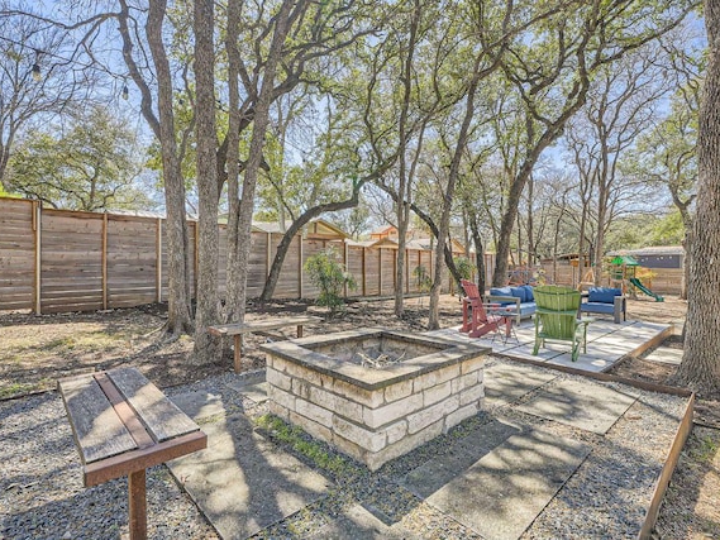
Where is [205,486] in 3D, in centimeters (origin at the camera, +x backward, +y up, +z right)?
(-207, -122, -87)

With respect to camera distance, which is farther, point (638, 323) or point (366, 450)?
point (638, 323)

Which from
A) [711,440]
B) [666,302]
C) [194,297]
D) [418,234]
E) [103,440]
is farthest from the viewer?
[418,234]

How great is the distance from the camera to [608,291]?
26.6 feet

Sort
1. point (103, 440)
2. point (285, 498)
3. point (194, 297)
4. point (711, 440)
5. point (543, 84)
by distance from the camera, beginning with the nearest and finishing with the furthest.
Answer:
point (103, 440)
point (285, 498)
point (711, 440)
point (543, 84)
point (194, 297)

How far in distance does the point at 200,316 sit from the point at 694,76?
41.9ft

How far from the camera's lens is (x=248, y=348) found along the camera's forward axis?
17.4 feet

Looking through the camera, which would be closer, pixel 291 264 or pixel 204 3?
pixel 204 3

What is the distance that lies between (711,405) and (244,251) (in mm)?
5218

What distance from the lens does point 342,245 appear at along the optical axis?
39.9 feet

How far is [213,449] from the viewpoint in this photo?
2481 mm

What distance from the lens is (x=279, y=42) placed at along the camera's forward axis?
473 cm

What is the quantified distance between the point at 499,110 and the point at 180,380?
11.6 metres

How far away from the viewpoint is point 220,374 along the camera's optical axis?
4148mm

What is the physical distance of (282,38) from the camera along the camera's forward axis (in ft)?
15.8

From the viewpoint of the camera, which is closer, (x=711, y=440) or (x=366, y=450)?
(x=366, y=450)

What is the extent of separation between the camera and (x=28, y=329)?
19.0 ft

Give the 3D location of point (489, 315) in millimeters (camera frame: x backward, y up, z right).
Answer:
(-6703, -848, 2411)

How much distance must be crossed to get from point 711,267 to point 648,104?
11773 millimetres

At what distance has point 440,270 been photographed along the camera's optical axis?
695 cm

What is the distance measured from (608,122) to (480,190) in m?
6.37

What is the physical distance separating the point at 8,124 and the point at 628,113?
20811 millimetres

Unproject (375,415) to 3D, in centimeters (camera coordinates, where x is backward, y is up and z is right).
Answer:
(-219, -88, 9)
